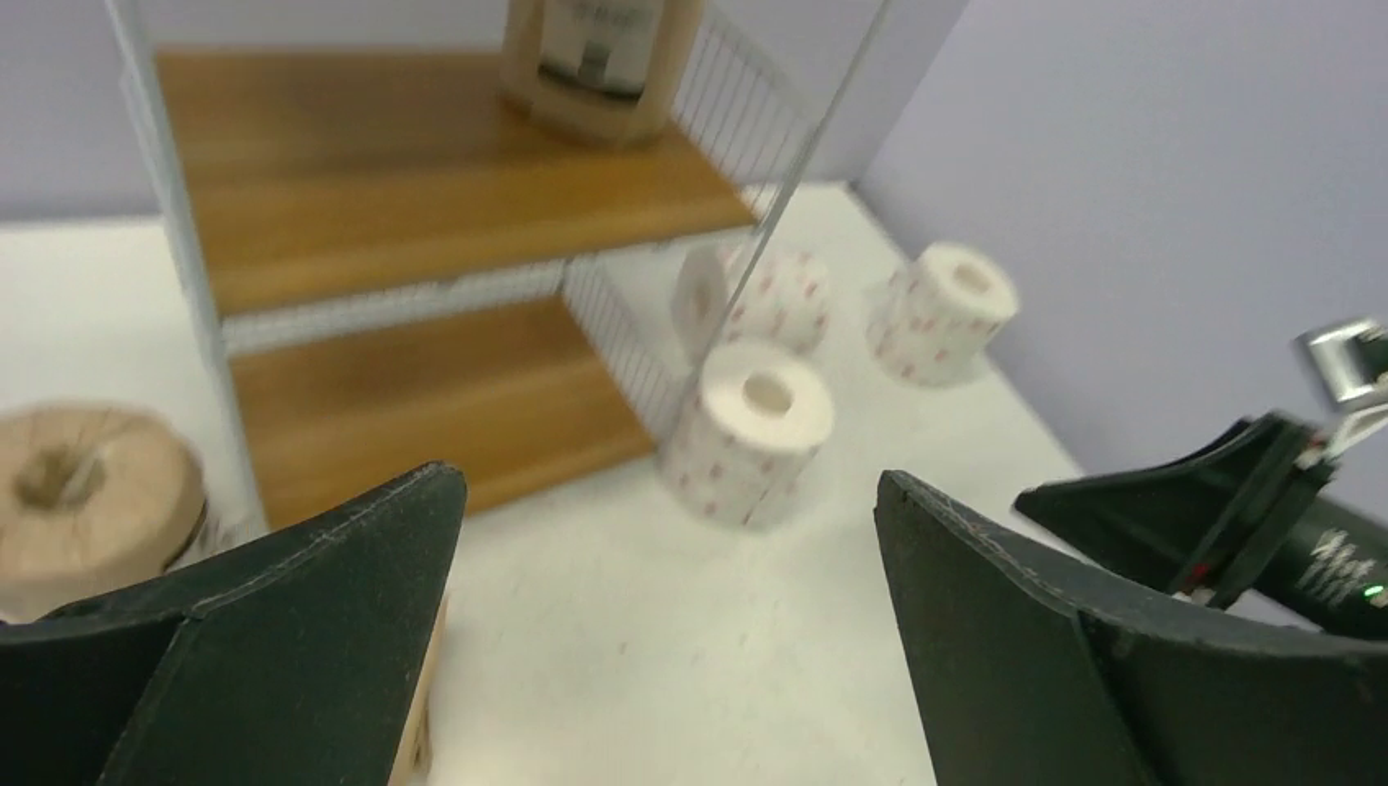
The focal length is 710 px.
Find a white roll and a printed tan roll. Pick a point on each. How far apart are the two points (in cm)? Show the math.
White roll: at (753, 426), depth ≈ 51.9 cm
Printed tan roll: at (594, 53), depth ≈ 38.7 cm
Gap in the image plane ≈ 23.1 cm
Depth gap = 51.9 - 38.7 = 13.2 cm
Straight-line distance = sqrt(gap in the image plane^2 + depth gap^2) = sqrt(23.1^2 + 13.2^2) = 26.6 cm
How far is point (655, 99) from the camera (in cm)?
42.1
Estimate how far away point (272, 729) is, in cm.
8.4
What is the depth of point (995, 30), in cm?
81.5
